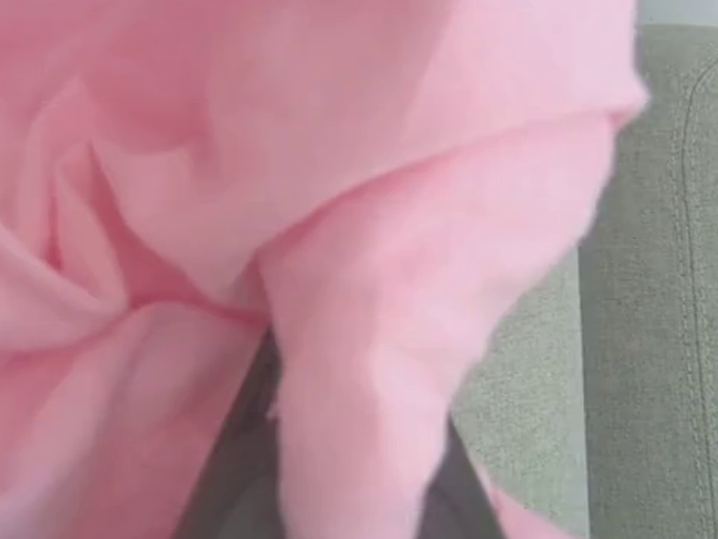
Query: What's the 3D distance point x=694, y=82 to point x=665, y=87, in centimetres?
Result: 1.5 centimetres or so.
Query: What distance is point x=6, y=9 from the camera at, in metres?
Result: Close to 0.101 metres.
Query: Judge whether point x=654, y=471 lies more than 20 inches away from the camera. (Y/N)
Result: N
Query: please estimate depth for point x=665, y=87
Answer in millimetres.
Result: It's 348 millimetres away.
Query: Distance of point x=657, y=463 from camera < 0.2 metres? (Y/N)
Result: N
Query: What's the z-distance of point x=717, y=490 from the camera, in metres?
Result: It's about 0.323 metres away.
